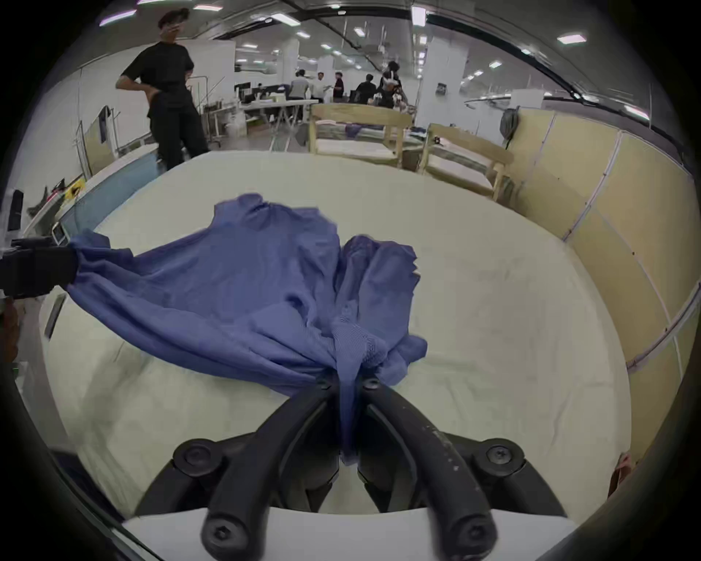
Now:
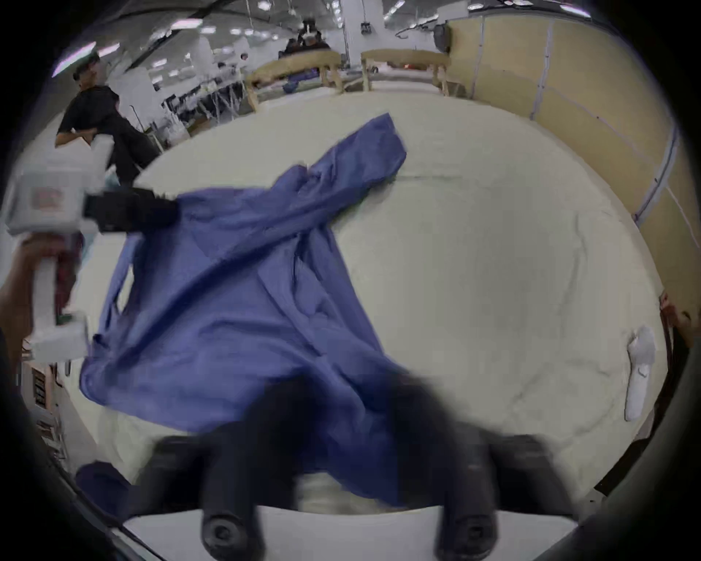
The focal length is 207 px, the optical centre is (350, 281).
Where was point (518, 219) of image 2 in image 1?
[494, 423]
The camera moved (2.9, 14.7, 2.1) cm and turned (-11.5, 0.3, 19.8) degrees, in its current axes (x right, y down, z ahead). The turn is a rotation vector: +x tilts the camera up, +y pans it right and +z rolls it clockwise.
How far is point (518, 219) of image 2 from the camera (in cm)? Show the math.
In image 1: (494, 423)
Lens distortion: too large to triangulate
Depth ≈ 18.9 cm
